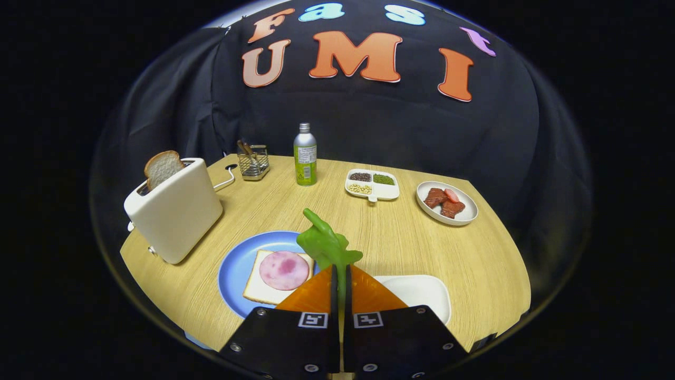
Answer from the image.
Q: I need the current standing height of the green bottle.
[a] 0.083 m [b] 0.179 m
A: b
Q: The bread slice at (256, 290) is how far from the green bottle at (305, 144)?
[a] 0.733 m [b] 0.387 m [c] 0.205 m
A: b
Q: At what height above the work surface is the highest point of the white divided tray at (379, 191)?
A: 0.021 m
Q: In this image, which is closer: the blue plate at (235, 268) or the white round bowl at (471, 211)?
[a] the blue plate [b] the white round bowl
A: a
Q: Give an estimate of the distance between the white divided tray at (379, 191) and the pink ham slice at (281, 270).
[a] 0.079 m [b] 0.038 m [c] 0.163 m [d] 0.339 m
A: d
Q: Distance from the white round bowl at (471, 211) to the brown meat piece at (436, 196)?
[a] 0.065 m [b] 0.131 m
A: b
